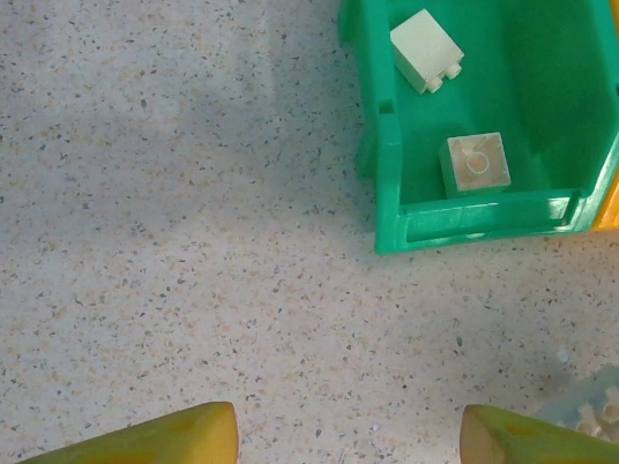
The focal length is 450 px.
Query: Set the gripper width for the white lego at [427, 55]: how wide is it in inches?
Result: 1.4 inches.
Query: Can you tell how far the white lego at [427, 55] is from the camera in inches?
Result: 10.6 inches.
